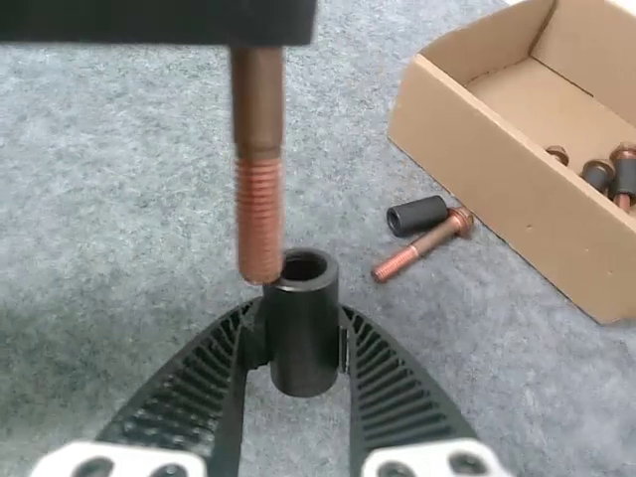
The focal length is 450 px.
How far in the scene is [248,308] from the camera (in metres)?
0.123

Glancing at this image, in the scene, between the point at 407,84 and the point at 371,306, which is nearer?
the point at 371,306

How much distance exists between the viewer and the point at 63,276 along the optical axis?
0.782 ft

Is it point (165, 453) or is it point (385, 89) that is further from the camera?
point (385, 89)

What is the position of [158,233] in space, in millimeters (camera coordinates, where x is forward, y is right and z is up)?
(260, -98, 3)

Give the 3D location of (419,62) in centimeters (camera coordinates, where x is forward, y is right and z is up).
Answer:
(26.9, 5.5, 10.6)

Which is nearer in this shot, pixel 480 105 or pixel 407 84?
pixel 480 105

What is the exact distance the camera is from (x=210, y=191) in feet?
0.922

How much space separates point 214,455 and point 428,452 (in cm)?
3.7

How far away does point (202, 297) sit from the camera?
244mm

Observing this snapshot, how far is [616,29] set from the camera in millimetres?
338

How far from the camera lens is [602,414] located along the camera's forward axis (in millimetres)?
237

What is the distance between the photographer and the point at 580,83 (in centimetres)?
37.8

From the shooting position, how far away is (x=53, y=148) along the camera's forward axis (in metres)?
0.283

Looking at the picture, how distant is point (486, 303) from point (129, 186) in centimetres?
22.6

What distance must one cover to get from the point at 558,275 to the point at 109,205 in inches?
10.62

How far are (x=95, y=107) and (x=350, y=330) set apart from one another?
27.5 cm
